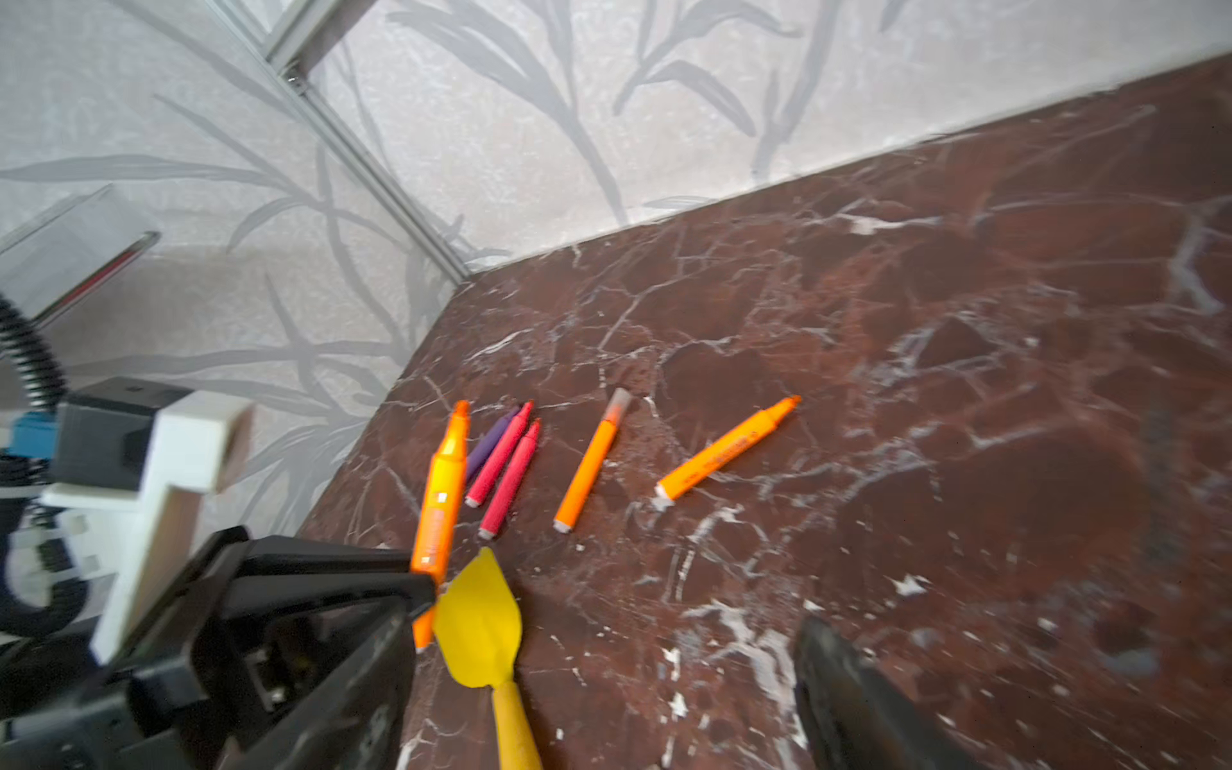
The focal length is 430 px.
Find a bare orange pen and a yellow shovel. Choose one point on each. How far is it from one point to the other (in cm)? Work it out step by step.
Bare orange pen: at (759, 426), depth ≈ 31.8 cm
Yellow shovel: at (477, 627), depth ≈ 34.5 cm
Difference in the image plane ≈ 26.3 cm
Depth difference = 34.5 - 31.8 = 2.7 cm
Straight-line distance = √(difference in the image plane² + depth difference²) = √(26.3² + 2.7²) = 26.4 cm
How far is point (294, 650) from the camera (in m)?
0.189
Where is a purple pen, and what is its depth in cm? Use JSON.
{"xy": [494, 434], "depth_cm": 47.9}
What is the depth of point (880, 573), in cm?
24.1
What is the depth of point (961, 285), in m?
0.311
